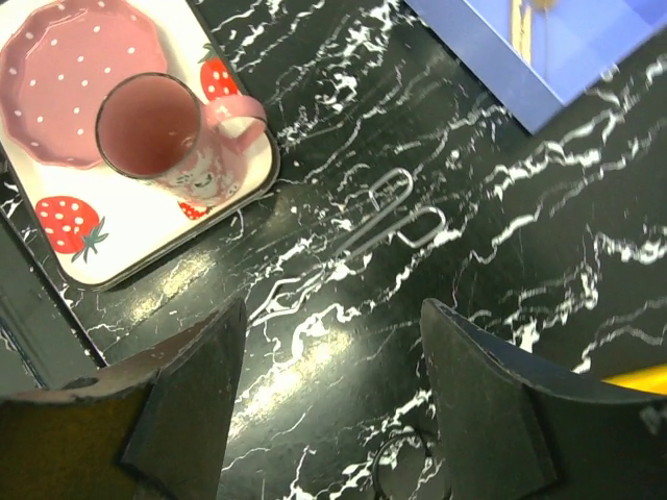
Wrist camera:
**If the photo were rotated a quarter turn clockwise, would the cup end up nearer the top or bottom?**
top

**When listing objects in order starting from the image's right edge, does the cup come after or before the gripper?**
after

